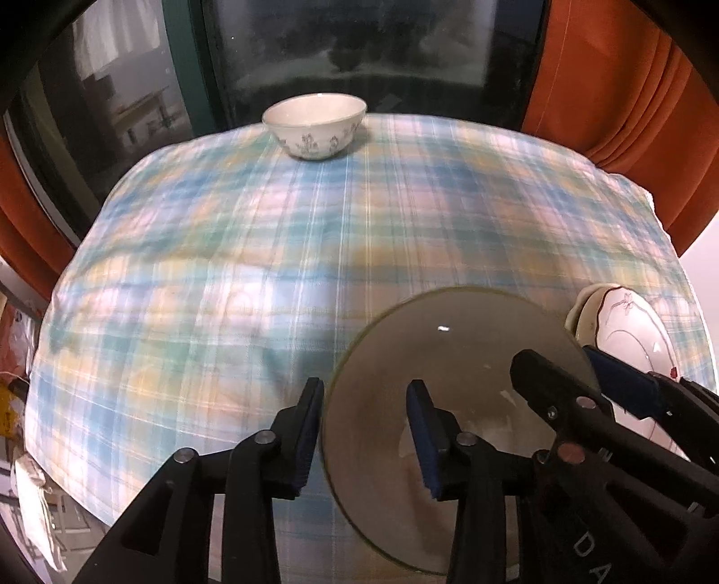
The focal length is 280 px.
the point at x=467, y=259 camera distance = 23.6 centimetres.
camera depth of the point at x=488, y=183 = 29.9 centimetres.
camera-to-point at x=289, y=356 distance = 19.0 centimetres.
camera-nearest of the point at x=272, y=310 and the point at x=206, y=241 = The point at x=272, y=310.
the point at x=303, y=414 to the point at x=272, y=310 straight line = 13.3 centimetres.
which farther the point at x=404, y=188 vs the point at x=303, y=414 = The point at x=404, y=188.
